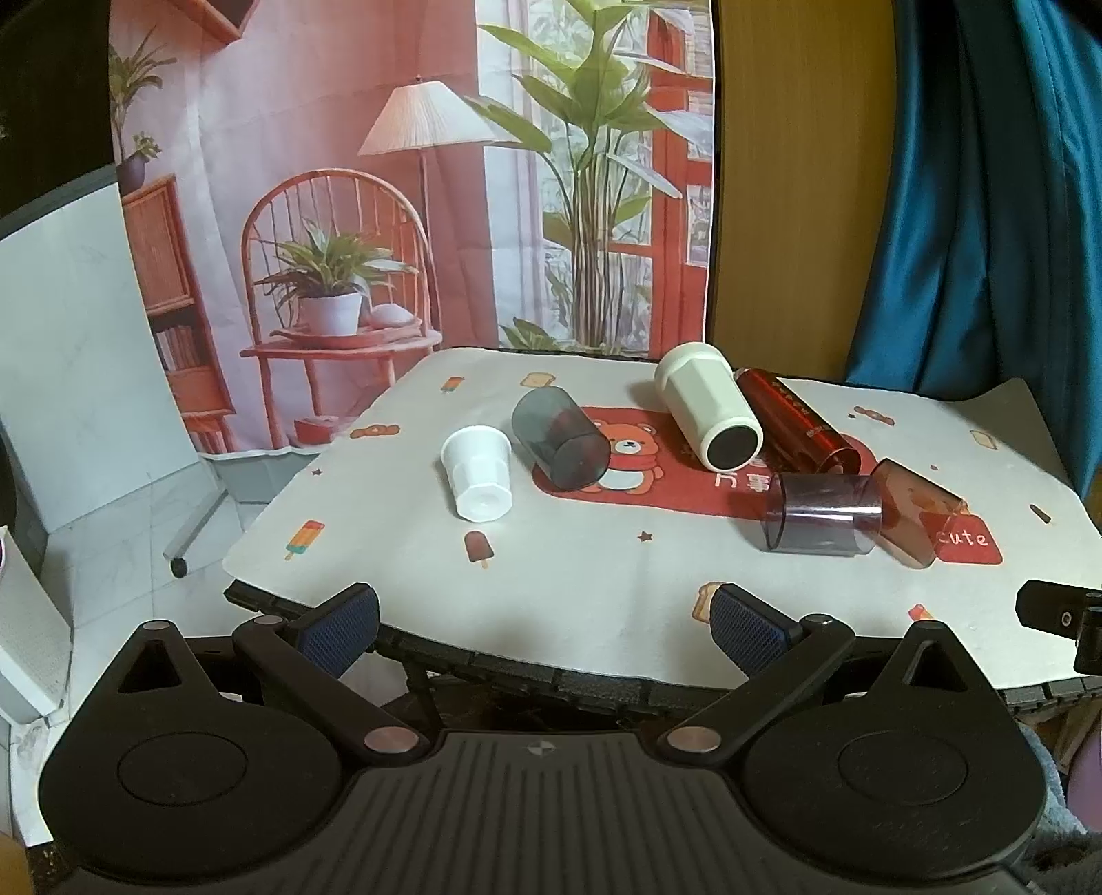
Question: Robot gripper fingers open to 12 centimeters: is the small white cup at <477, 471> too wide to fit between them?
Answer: no

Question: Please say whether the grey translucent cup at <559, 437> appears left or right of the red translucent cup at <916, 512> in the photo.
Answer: left

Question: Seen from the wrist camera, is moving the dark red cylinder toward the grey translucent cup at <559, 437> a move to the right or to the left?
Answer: left

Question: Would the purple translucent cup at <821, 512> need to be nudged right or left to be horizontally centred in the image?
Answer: left

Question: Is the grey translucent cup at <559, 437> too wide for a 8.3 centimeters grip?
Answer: no

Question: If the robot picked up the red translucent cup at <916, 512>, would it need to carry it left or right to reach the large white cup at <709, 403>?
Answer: left

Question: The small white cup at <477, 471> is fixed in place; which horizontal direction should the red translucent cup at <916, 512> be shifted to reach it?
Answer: left

